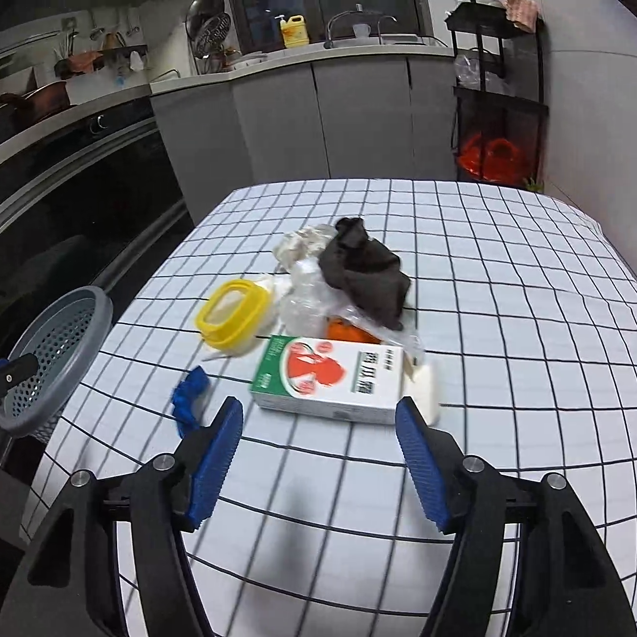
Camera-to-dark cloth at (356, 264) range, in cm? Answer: 23.1 cm
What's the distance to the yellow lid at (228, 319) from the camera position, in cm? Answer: 24.1 cm
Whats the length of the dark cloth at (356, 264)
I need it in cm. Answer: 7.2 cm
